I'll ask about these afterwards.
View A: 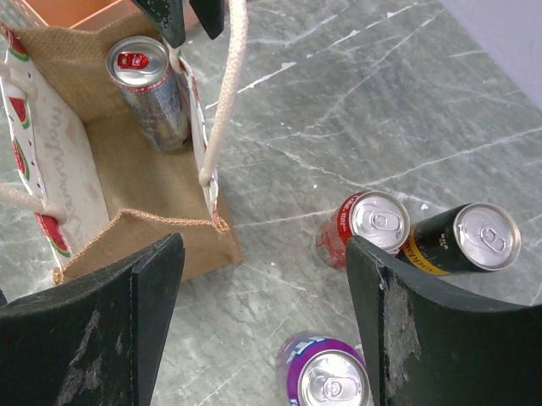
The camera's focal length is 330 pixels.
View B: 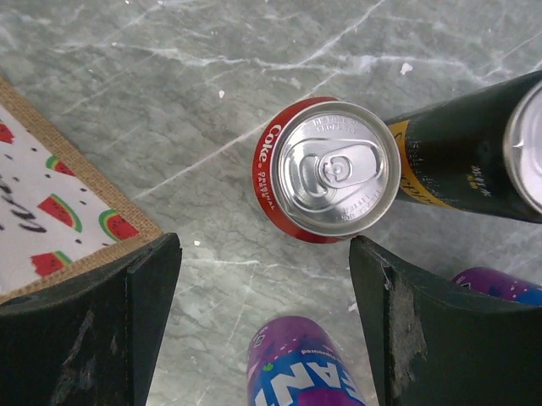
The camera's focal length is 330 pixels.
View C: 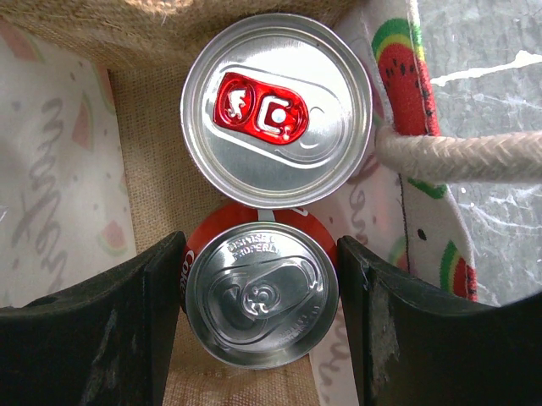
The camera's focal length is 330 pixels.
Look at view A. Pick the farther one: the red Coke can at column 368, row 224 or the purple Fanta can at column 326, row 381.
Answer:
the red Coke can
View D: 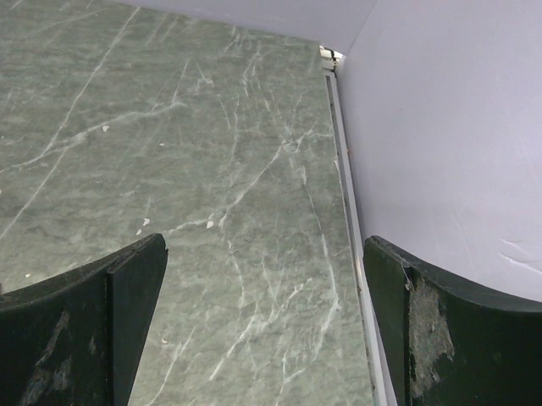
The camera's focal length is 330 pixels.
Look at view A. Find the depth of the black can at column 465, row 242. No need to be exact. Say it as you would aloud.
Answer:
twenty-five centimetres
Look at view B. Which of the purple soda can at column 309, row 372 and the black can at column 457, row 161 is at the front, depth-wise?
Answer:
the black can
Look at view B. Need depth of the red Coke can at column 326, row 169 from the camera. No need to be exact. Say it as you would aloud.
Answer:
thirteen centimetres
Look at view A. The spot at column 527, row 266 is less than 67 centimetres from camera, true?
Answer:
yes
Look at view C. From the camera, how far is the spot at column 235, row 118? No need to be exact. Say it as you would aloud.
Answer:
nine centimetres
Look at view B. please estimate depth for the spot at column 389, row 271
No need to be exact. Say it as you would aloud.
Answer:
ten centimetres
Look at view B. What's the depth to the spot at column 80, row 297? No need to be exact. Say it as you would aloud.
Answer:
eight centimetres
